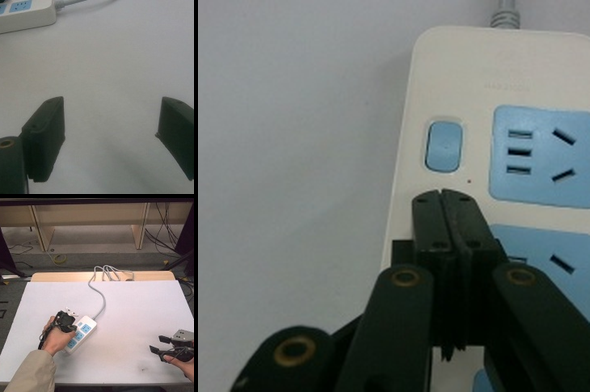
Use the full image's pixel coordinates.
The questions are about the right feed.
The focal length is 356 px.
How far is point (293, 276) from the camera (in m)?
0.140
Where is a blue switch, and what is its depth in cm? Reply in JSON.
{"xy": [443, 146], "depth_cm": 12.0}
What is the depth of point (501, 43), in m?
0.129
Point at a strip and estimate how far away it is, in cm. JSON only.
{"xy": [505, 98], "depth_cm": 12.3}
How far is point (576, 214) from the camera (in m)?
0.110
